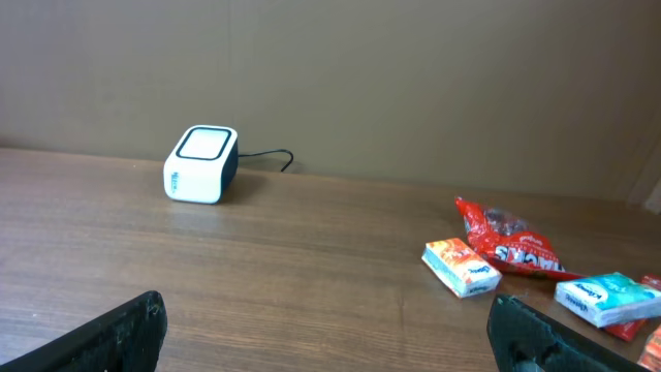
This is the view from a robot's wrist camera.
(1) Along the viewing direction, how far away is the scanner in millimetres?
Solution: 494 mm
(2) Planning a pinch grasp: is the orange box narrower than the 40 mm finger gap?
Solution: no
(3) Kindly provide the distance between the scanner seen at (201, 163) and the orange box seen at (462, 266). In millimetres, please.
Solution: 376 mm
(4) What's the distance to the orange box from the camera position in millimetres?
Solution: 365 mm
